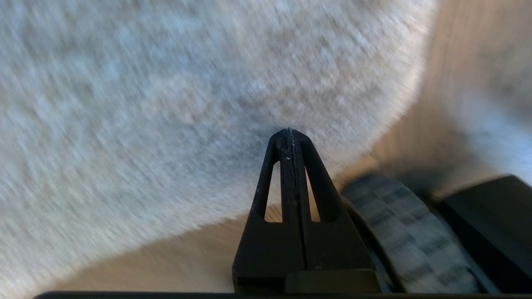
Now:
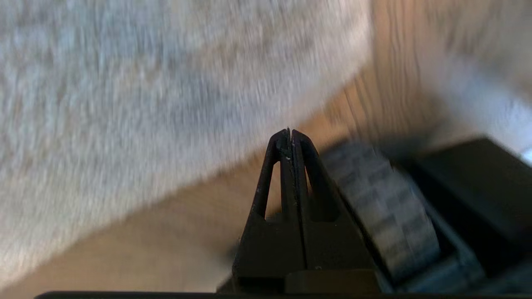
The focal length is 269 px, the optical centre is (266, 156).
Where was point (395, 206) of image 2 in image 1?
[436, 259]
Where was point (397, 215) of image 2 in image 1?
[437, 268]
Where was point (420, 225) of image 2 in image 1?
[461, 281]
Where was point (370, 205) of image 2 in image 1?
[408, 256]
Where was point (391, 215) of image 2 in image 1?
[431, 268]
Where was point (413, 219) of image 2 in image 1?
[454, 274]
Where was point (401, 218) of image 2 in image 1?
[441, 272]
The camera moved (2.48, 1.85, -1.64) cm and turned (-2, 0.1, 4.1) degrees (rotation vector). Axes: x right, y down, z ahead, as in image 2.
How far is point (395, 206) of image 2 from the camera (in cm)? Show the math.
Same point in image 1: (436, 259)
Lens distortion: small
Without the rotation = (436, 259) rotated by (2, -0.1, -4.1) degrees = (440, 236)
Disparity in x = 440 - 395 = 45 px
Pixels from centre = 440 - 266 = 174 px
Depth = (focal length * move right - pixels from centre * move ahead) / disparity = (269 * 2.48 - 174 * (-1.64)) / 45 = (667.12 - (-285.36)) / 45 = 952.48 / 45 = 21.2 cm
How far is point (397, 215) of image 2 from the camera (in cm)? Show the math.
Same point in image 1: (437, 268)
Lens distortion: small
Without the rotation = (437, 268) rotated by (2, -0.1, -4.1) degrees = (441, 245)
Disparity in x = 441 - 397 = 44 px
Pixels from centre = 441 - 266 = 175 px
Depth = (focal length * move right - pixels from centre * move ahead) / disparity = (269 * 2.48 - 175 * (-1.64)) / 44 = (667.12 - (-287)) / 44 = 954.12 / 44 = 21.7 cm
